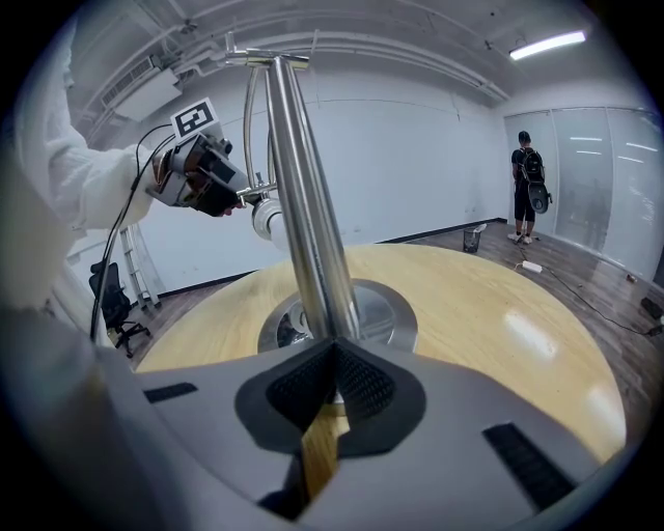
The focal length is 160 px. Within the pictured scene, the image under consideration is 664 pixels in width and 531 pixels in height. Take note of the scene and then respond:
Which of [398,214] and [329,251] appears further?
[398,214]

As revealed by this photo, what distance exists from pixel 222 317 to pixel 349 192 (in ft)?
7.047

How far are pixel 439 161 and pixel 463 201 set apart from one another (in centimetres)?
91.1

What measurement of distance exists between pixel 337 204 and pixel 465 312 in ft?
6.950

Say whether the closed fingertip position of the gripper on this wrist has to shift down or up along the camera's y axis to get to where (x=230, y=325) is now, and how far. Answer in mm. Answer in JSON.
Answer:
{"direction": "down", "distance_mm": 41}

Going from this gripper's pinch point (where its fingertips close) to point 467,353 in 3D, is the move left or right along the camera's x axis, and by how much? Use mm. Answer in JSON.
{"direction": "right", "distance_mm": 130}

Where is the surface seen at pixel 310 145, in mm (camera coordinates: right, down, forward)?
(-13, -71, 83)

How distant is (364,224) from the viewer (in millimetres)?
2236

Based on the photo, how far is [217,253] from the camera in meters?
2.048

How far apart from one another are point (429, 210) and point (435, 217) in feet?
0.641

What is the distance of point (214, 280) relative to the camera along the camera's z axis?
2175 mm

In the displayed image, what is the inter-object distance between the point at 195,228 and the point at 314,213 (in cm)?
273.1

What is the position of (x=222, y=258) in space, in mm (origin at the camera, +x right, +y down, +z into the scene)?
(-1661, -40, 2087)

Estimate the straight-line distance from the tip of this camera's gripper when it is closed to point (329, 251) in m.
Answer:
0.060

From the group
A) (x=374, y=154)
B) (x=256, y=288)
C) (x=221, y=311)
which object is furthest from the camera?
(x=374, y=154)

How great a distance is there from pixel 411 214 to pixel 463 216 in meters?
1.244

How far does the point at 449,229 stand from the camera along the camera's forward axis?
2459 millimetres

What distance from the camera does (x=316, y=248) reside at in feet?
0.307

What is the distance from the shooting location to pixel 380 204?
2.162 meters

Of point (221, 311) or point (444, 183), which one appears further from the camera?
point (444, 183)

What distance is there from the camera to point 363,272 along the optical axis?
0.275 metres

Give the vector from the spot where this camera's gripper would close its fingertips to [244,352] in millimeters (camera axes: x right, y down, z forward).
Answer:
(-93, 51, 44)

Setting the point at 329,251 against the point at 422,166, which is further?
the point at 422,166

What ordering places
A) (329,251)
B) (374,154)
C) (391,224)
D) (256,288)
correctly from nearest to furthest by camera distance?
(329,251) → (256,288) → (374,154) → (391,224)

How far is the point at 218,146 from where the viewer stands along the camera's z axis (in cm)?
18.9

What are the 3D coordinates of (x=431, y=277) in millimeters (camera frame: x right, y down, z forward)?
(153, 25, 217)

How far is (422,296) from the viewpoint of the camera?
18.7 cm
